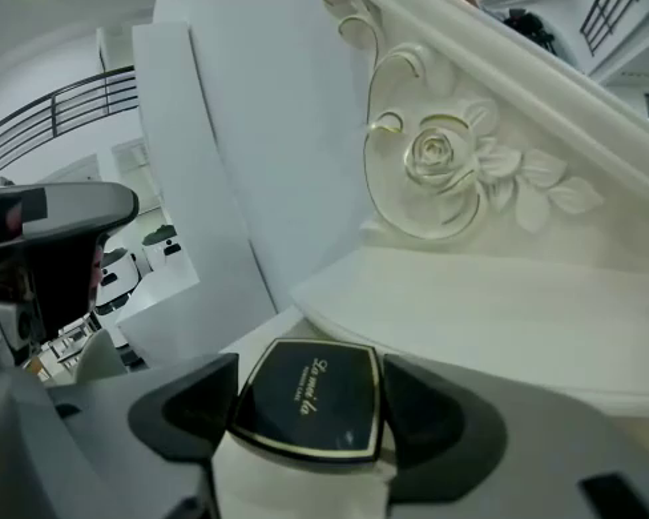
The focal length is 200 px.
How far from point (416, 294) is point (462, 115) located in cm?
14.5

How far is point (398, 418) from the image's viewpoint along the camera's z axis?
0.076 meters

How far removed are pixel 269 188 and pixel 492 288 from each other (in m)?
0.497

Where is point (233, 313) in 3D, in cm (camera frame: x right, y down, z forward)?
(-36.6, 22.0, 74.3)

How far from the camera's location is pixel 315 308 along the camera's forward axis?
16.4 cm

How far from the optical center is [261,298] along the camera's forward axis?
2.684ft

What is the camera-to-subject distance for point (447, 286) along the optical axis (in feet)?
0.467

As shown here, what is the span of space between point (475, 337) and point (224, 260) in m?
0.764

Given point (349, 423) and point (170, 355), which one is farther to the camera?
point (170, 355)

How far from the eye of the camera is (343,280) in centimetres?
19.7

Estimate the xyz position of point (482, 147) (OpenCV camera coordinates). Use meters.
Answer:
(0.124, -0.086, 0.123)

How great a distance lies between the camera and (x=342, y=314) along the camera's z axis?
0.147 metres

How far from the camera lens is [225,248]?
69.9 centimetres

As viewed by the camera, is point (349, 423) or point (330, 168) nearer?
point (349, 423)

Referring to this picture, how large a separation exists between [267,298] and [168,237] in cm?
136.6

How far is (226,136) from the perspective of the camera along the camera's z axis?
0.552 metres
